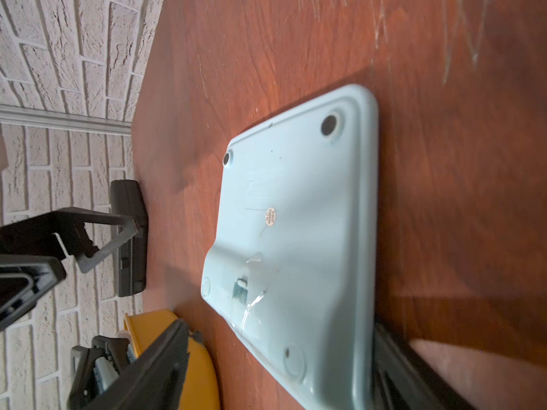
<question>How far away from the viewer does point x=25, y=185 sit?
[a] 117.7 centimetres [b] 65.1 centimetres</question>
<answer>b</answer>
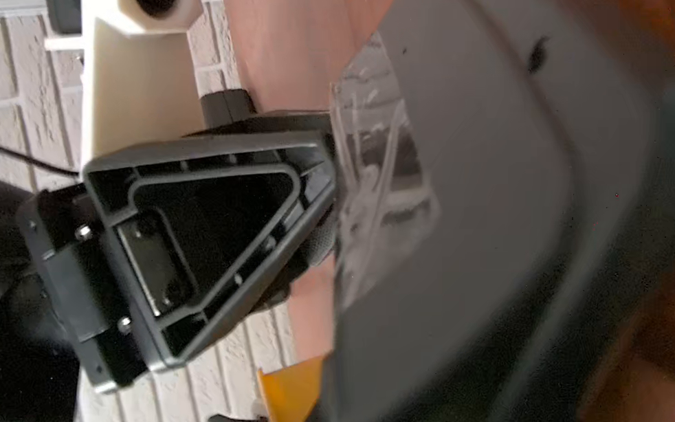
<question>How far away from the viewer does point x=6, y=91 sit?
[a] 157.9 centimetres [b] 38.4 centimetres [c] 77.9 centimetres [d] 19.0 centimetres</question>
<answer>c</answer>
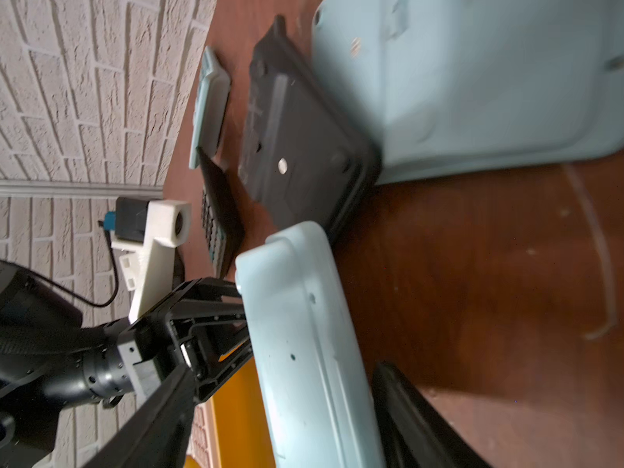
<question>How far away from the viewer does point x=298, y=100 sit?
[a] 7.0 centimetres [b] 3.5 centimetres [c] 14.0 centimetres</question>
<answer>c</answer>
